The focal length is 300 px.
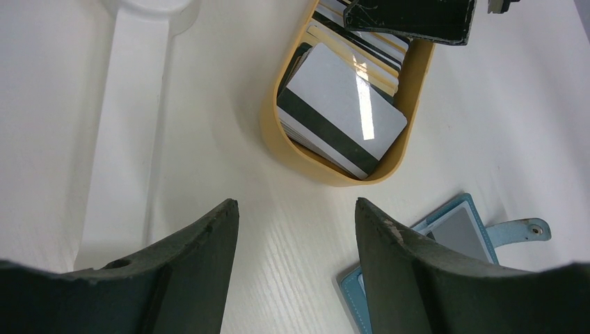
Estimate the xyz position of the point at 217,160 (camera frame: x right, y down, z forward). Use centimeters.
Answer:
(-5.6, -0.5, 20.4)

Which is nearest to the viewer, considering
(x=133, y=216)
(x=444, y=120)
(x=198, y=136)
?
(x=133, y=216)

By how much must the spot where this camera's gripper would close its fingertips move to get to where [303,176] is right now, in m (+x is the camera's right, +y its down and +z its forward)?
(0.004, -0.012, 0.076)

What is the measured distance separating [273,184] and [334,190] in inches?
1.91

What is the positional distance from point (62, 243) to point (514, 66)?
0.453 metres

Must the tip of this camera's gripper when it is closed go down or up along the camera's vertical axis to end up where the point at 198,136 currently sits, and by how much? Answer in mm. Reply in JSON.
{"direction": "up", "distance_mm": 40}

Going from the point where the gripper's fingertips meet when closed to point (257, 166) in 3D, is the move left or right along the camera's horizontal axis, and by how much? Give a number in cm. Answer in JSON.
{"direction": "left", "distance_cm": 2.8}

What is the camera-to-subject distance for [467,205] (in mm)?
274

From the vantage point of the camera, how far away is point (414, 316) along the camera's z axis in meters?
0.072

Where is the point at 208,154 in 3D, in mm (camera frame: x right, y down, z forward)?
(-62, -9, 203)

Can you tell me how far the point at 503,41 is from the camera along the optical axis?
0.346 meters

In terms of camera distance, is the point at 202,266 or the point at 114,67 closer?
the point at 202,266

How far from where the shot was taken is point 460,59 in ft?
1.027

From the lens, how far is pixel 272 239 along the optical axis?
0.210m

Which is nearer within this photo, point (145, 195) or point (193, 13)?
point (145, 195)

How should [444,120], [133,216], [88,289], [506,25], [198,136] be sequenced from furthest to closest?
[506,25] > [444,120] > [198,136] > [133,216] > [88,289]

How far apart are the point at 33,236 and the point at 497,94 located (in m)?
0.415

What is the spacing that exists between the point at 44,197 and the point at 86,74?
76 millimetres

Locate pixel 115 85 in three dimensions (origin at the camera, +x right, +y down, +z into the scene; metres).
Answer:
(-0.105, -0.047, 0.170)

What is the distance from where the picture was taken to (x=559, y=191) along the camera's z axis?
343mm

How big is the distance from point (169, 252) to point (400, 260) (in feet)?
0.208

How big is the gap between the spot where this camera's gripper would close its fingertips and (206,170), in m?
0.081

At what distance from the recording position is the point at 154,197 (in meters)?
0.186

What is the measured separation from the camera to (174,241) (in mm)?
91

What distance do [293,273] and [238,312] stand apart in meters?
0.044

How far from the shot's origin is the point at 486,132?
0.311 m

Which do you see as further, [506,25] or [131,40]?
[506,25]
